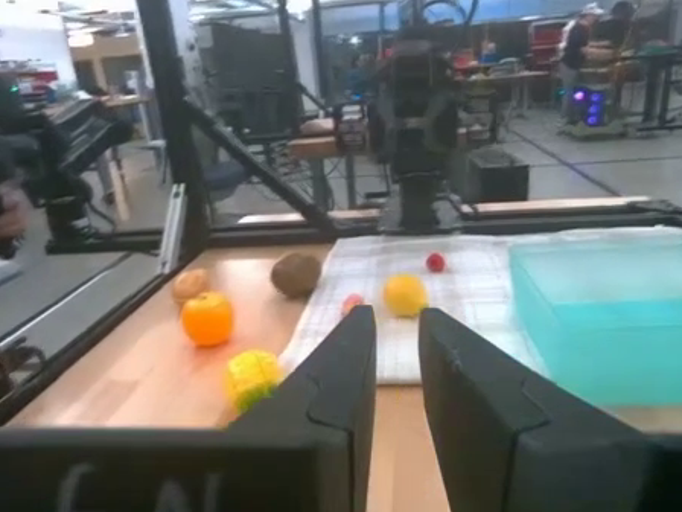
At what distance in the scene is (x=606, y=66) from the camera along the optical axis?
4.860m

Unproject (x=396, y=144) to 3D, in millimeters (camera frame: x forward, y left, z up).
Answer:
(572, -65, 129)

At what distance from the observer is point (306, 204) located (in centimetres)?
77.0

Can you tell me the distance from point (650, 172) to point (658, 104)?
1.624 meters

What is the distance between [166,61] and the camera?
719 mm

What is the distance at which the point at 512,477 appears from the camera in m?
0.062

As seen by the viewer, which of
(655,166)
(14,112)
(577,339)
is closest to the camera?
(577,339)

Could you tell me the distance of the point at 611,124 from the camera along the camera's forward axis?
199.45 inches

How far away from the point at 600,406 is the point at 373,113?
15.17 inches

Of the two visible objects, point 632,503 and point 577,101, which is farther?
point 577,101

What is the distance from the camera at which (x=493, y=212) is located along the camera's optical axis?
79.1 centimetres

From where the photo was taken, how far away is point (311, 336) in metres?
0.496

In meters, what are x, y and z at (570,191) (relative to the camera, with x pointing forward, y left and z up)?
(3.514, -1.646, 0.465)

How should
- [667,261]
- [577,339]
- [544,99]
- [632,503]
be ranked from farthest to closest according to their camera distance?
[544,99] > [667,261] > [577,339] > [632,503]

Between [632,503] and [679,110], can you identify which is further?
[679,110]

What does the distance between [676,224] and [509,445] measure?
761 millimetres

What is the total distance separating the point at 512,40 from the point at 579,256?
5013 mm

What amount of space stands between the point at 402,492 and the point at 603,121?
18.592 feet

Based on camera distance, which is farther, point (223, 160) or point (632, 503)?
point (223, 160)

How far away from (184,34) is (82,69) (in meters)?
4.376

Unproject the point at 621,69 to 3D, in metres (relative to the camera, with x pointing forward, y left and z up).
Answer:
(4.868, -2.809, 1.864)

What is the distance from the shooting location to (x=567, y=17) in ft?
15.495

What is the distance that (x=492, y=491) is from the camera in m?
0.069
